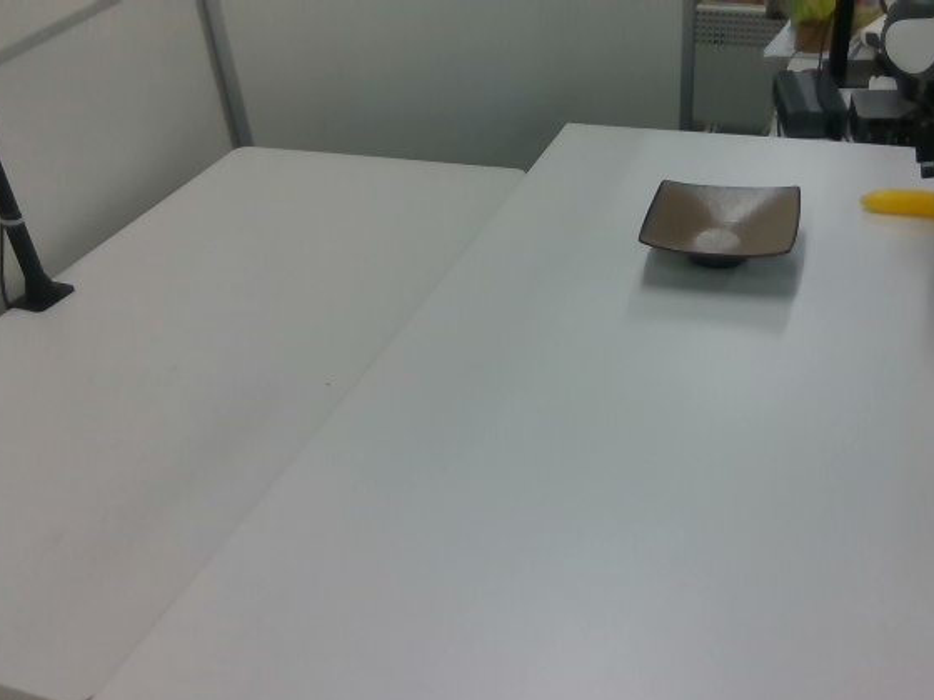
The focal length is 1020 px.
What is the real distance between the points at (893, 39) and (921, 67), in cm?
4.7
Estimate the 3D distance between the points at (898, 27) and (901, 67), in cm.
4.9
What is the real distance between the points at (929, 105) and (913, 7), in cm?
23.3
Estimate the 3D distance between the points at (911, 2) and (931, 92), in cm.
21.0
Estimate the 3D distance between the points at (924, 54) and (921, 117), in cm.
22.0
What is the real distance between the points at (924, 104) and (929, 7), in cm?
24.1
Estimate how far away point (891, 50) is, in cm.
119.8
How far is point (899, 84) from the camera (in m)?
1.365
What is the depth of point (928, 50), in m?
1.160
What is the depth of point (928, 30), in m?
1.146
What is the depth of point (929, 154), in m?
1.379
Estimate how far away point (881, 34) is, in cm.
133.9
